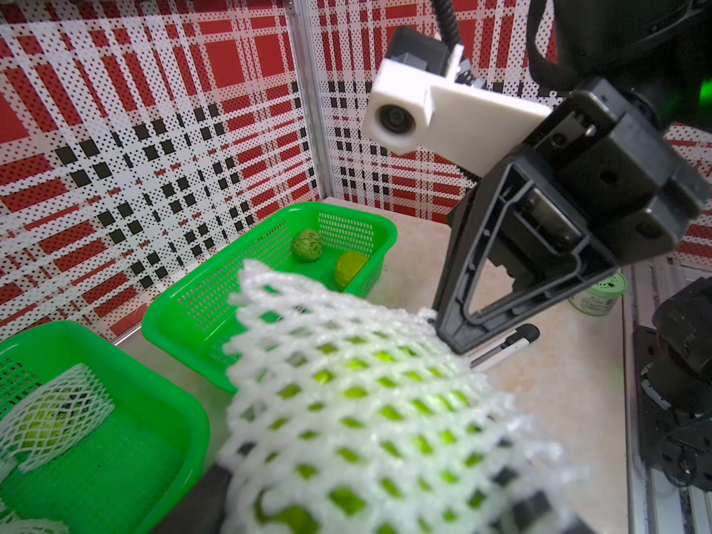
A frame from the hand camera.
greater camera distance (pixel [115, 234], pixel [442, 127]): pixel [115, 234]
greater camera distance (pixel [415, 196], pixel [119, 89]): pixel [415, 196]
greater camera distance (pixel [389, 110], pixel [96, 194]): pixel [96, 194]
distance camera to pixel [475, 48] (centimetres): 53.3
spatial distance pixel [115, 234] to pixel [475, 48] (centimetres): 71.2
